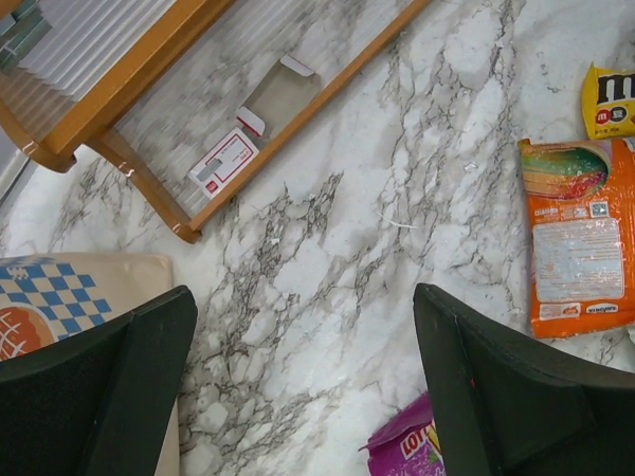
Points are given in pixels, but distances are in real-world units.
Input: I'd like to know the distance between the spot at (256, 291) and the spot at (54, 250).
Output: 244 millimeters
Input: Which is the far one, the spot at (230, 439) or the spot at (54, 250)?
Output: the spot at (54, 250)
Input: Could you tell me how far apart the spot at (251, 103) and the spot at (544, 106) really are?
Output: 273 millimeters
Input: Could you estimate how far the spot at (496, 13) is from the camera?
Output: 387 millimeters
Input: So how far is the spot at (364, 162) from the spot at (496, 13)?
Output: 188 millimeters
